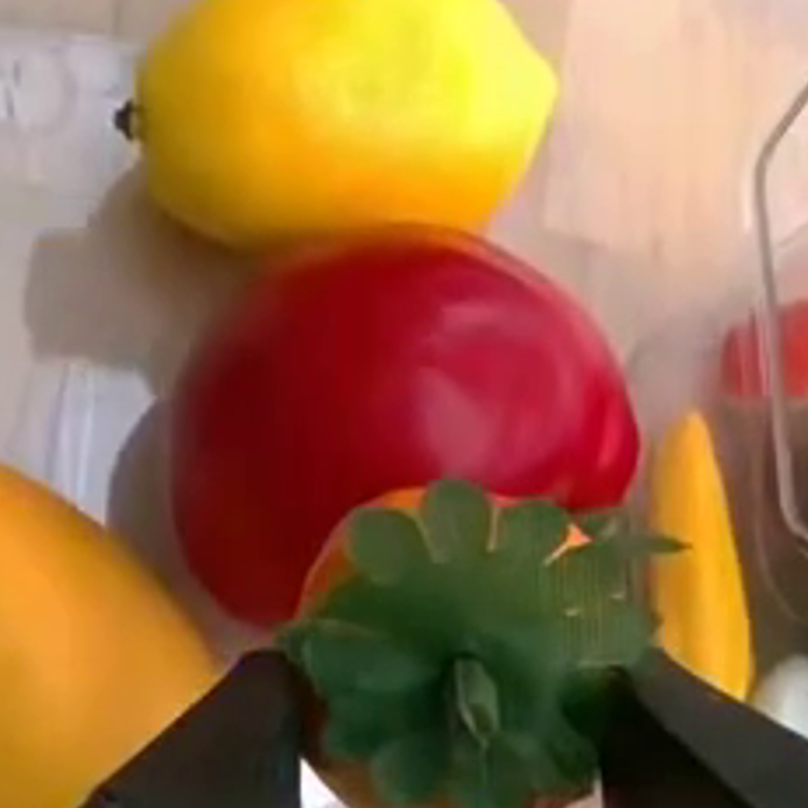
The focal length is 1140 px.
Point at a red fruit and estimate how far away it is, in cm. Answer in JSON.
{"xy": [404, 365], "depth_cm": 14.8}
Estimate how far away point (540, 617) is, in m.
0.105
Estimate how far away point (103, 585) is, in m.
0.156
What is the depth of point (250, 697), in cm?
9.5
